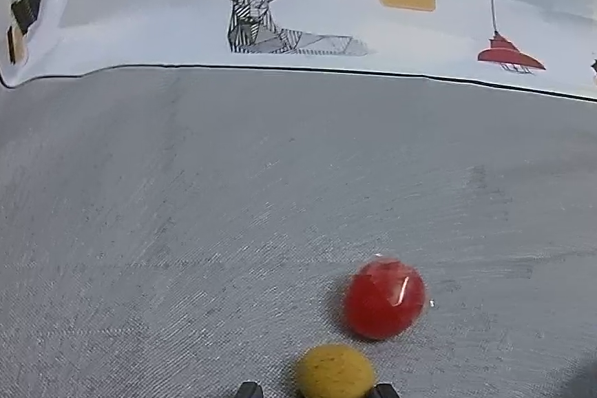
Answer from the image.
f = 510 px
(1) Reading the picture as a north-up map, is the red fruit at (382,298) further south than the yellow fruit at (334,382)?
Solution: No
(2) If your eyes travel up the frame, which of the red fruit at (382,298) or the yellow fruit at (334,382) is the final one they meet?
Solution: The red fruit
